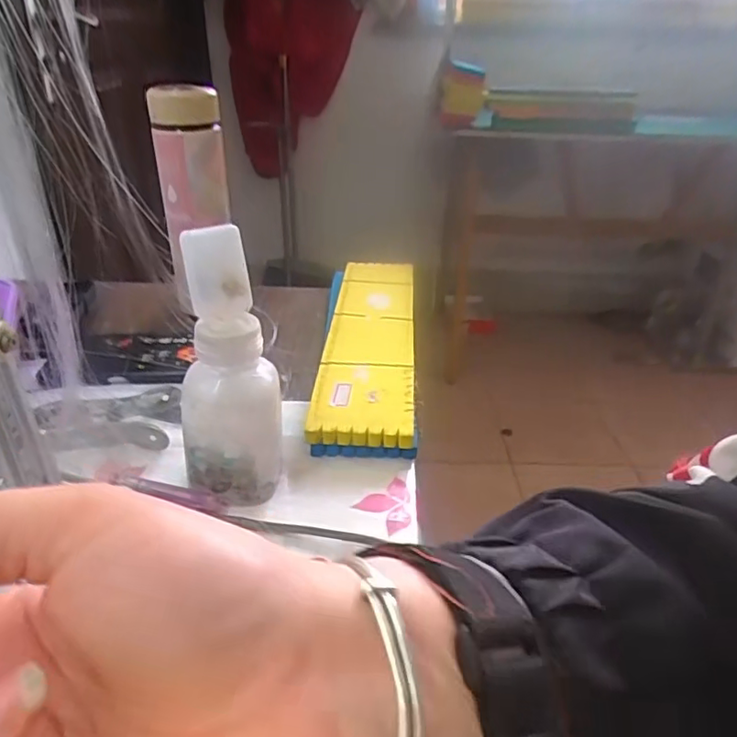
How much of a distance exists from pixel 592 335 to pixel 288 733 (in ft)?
5.813

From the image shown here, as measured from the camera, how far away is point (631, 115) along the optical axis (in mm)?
1366

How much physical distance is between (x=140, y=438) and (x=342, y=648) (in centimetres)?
34.7

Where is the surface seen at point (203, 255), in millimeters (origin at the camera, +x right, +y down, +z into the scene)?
(-92, -63, 329)

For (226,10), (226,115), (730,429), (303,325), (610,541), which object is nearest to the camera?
(610,541)

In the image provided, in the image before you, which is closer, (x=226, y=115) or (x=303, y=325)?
(x=303, y=325)

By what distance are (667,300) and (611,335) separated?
0.688ft

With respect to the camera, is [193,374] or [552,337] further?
[552,337]

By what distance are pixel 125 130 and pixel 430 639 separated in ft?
4.311

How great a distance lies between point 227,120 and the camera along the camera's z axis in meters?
1.546

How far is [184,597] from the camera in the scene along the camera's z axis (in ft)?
0.393

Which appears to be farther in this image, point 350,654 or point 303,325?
point 303,325

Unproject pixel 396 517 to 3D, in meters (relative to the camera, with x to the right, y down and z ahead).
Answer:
(0.018, 0.098, 0.385)

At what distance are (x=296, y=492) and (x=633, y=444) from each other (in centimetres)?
167.5

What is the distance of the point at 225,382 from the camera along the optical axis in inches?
13.89

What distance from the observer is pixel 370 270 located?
2.235 feet

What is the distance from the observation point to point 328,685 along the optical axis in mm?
125

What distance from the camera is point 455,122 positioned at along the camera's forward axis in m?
1.273

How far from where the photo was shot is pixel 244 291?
34.3 cm

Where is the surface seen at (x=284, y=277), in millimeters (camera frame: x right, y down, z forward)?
(-256, -278, 1792)

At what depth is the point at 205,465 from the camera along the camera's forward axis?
0.372 m

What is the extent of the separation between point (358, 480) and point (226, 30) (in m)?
1.452

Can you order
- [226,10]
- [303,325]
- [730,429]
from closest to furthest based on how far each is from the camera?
[303,325] < [226,10] < [730,429]
